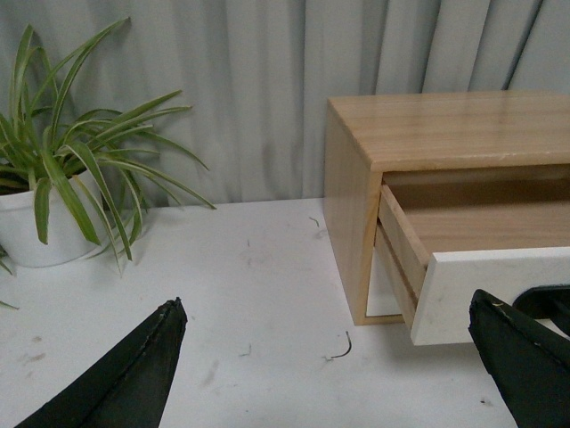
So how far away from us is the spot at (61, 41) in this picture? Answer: 0.519 m.
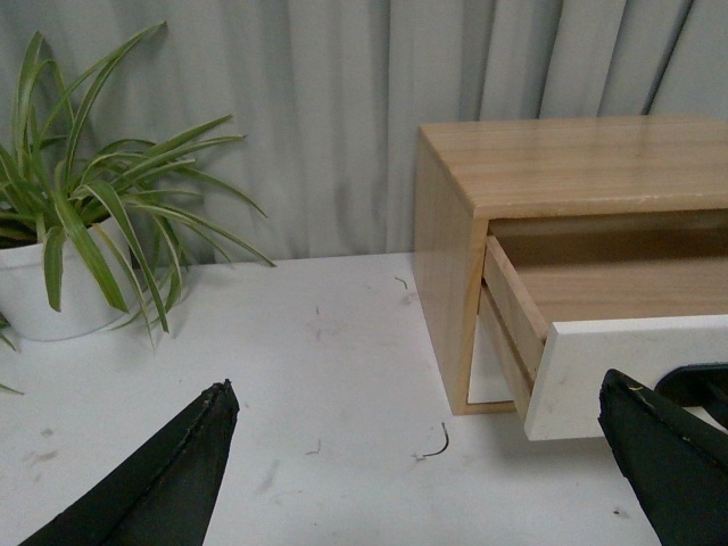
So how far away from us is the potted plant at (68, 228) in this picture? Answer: 0.450 m.
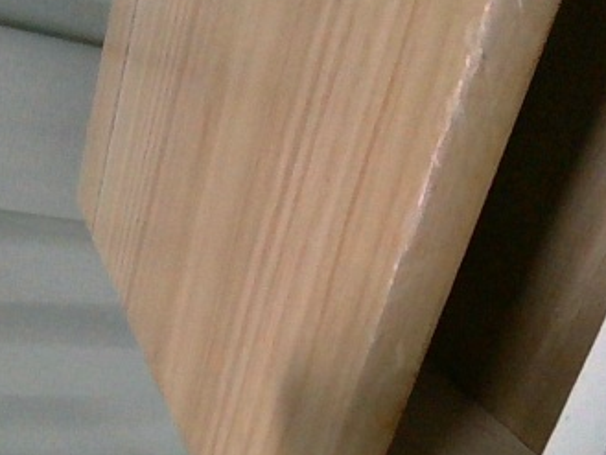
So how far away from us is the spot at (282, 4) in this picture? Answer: 0.163 m.
